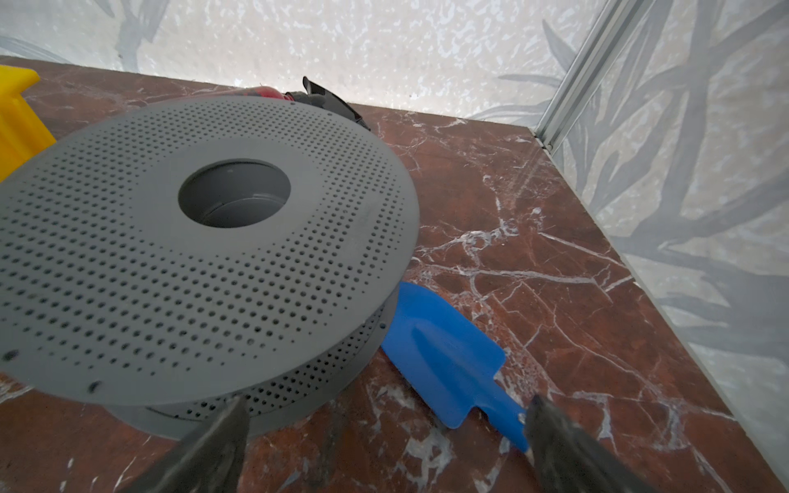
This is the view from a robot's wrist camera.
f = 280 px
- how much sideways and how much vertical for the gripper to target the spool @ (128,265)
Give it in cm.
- It needs 10.3 centimeters left and 3.1 centimeters up.
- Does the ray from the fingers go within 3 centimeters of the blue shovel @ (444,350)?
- No
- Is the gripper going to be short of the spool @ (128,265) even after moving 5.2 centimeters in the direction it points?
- No
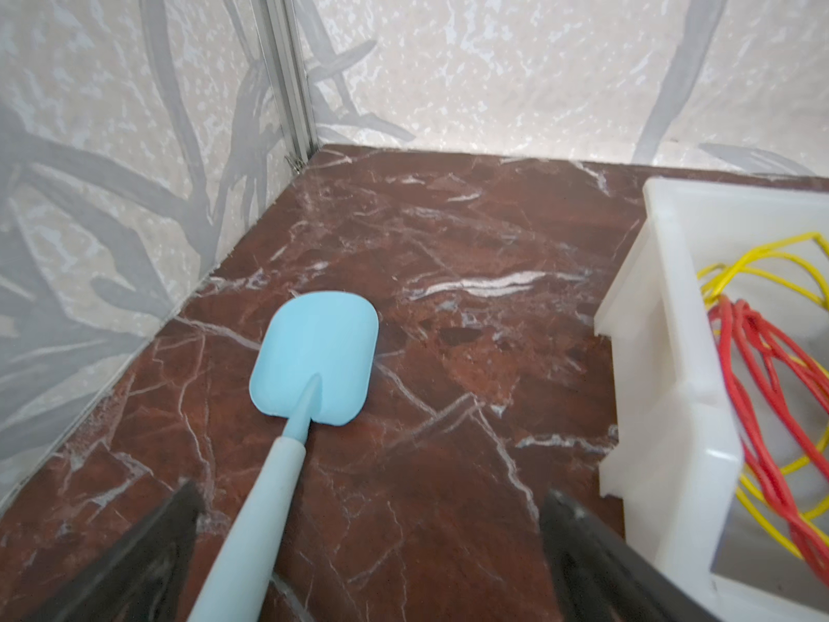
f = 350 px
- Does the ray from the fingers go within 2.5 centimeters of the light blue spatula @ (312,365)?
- No
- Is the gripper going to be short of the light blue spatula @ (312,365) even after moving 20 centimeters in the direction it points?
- No
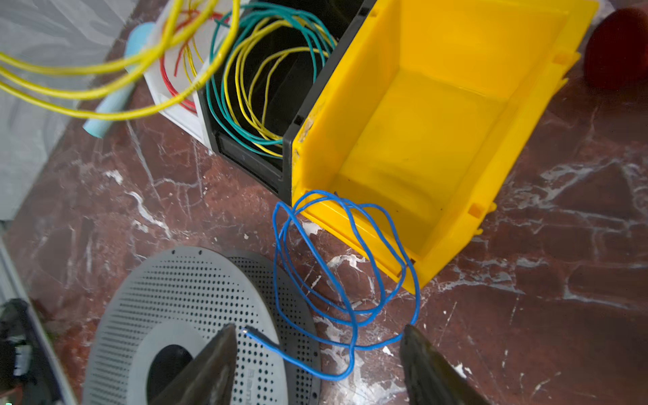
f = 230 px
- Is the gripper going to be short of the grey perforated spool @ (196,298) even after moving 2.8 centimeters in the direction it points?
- Yes
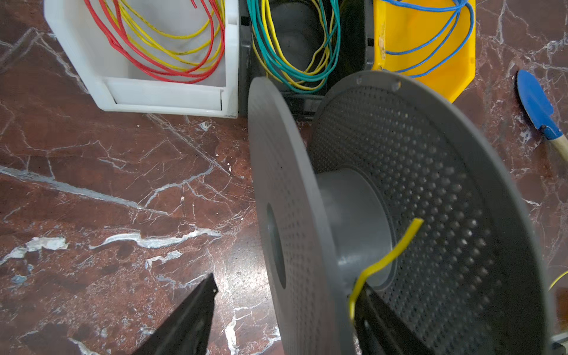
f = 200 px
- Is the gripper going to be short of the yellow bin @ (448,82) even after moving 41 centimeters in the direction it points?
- No
